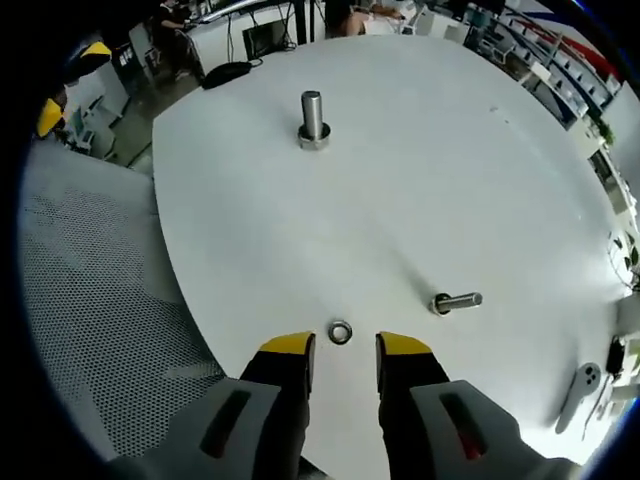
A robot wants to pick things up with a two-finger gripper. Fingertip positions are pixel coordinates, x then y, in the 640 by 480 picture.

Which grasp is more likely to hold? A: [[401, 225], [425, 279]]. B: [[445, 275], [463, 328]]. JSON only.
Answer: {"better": "B", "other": "misses"}

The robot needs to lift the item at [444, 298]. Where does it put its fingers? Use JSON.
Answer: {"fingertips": [[455, 281], [458, 322]]}

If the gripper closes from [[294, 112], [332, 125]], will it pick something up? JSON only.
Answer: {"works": true}

